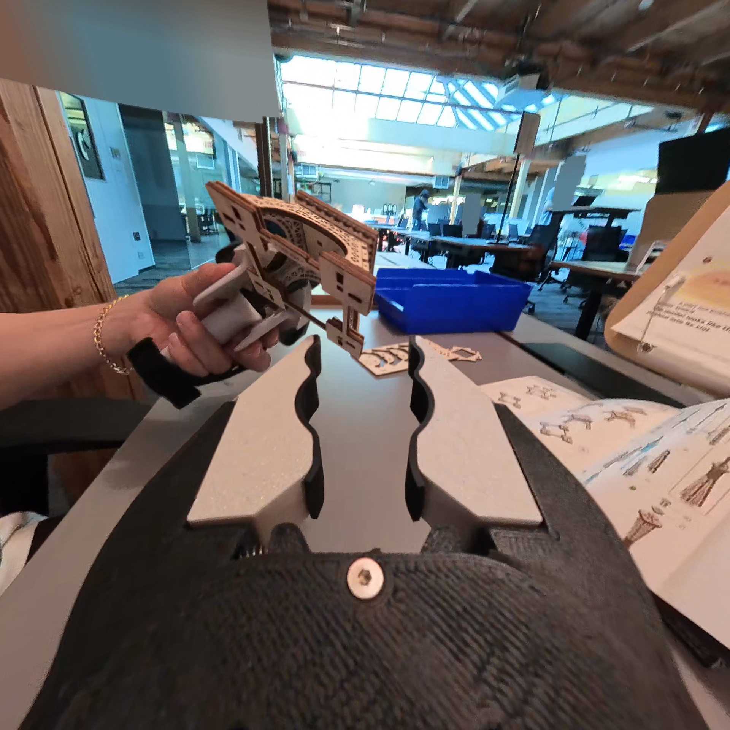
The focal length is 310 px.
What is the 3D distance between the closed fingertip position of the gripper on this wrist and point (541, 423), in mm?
265

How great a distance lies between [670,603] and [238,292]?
0.347 meters

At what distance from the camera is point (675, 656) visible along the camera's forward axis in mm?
170

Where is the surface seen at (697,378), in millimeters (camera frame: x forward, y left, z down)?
(274, -298, 12)

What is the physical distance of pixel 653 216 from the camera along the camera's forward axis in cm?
155.8

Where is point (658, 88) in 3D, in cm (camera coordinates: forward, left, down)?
(466.4, -447.2, -421.2)

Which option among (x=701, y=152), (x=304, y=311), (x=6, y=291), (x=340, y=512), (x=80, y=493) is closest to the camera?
(x=304, y=311)

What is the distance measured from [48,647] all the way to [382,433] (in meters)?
0.262

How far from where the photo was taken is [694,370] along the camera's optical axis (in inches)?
10.83

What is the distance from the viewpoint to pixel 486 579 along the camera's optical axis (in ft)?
0.163

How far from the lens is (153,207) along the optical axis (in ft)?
15.518

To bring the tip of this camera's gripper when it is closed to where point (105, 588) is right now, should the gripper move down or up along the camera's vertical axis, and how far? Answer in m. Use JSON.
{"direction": "down", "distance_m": 0.052}

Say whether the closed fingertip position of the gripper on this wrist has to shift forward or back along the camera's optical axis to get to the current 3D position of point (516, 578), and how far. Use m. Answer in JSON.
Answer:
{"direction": "back", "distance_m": 0.103}

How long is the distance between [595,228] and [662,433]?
4825mm

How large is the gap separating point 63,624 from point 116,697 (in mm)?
208

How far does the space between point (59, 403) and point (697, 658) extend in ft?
2.054

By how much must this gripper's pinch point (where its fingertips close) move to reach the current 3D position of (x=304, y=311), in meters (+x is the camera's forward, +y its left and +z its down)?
(0.034, 0.037, -0.018)

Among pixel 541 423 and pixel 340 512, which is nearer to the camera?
pixel 340 512

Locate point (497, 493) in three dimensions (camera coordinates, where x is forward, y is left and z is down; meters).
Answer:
(0.067, -0.029, 0.028)

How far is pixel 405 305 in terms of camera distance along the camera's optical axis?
0.585m

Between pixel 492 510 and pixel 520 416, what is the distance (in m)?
0.333

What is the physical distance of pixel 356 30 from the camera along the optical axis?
3775 mm

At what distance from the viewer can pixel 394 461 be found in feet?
0.965

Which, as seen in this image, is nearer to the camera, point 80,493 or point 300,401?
point 300,401

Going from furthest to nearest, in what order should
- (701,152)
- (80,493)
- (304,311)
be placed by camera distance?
(701,152)
(80,493)
(304,311)

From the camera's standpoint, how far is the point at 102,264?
0.759m

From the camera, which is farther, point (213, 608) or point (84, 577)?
point (84, 577)
